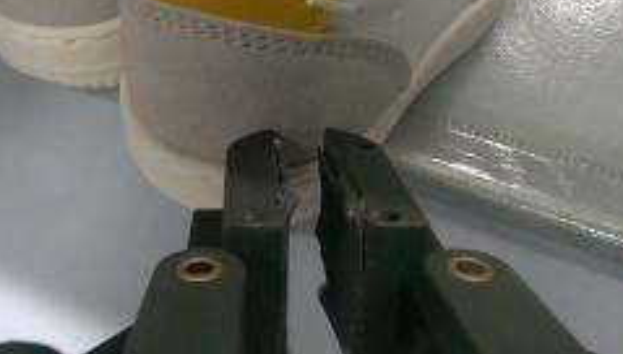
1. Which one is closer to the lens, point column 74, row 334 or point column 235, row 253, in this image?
point column 235, row 253
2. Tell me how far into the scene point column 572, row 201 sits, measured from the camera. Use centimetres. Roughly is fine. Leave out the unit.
15
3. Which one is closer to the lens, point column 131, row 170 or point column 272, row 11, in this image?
point column 272, row 11
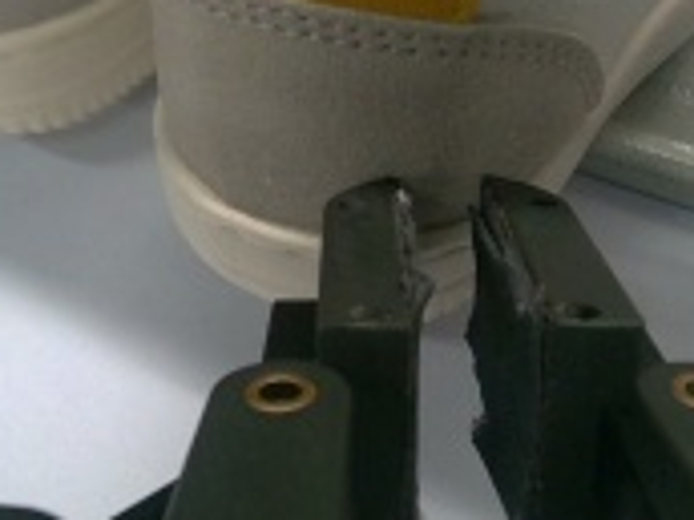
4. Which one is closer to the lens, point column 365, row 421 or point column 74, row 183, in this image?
point column 365, row 421
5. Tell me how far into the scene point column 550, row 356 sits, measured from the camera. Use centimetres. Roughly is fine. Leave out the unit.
7
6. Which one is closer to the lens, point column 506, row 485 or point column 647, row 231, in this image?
point column 506, row 485
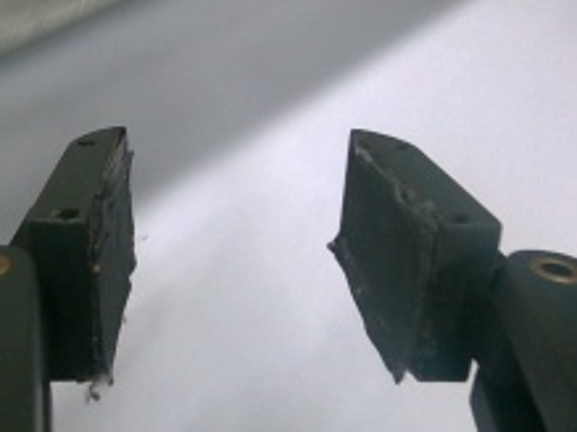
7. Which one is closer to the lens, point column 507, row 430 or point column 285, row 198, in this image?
point column 507, row 430
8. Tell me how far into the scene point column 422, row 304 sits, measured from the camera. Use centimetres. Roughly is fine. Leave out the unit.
8
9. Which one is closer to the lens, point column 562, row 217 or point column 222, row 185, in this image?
point column 222, row 185
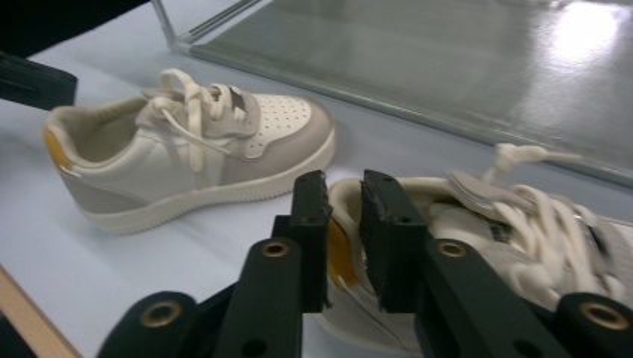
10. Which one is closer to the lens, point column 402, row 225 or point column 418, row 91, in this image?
point column 402, row 225
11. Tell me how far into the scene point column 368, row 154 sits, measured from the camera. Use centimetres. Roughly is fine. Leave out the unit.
23
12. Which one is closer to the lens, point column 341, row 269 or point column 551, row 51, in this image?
point column 341, row 269
